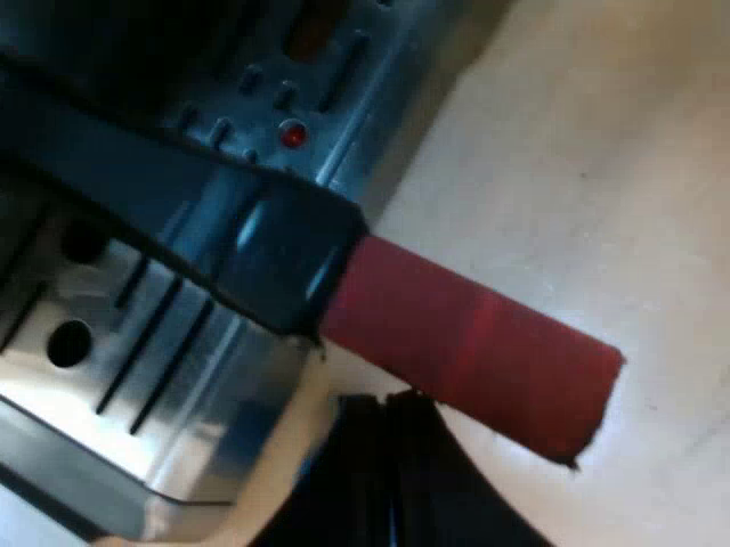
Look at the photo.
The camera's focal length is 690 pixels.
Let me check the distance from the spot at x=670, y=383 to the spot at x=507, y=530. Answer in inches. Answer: About 9.4 inches.
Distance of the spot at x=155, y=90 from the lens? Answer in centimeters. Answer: The camera is 27.2 centimeters from the spot at x=155, y=90.
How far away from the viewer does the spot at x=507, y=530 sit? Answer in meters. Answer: The spot at x=507, y=530 sits about 0.076 meters away.
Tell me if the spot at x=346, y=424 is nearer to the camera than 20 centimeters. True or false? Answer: true
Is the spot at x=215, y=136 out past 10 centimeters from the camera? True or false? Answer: true
